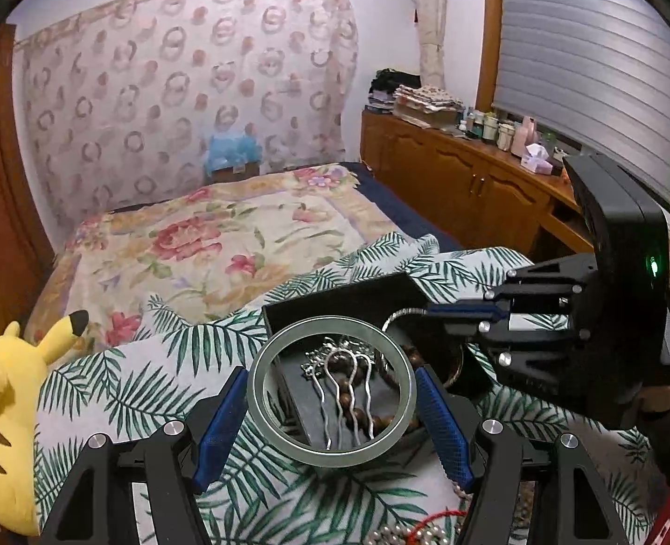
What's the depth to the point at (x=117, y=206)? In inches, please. 59.8
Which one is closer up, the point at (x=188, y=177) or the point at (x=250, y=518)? point at (x=250, y=518)
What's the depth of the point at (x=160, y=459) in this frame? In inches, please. 2.1
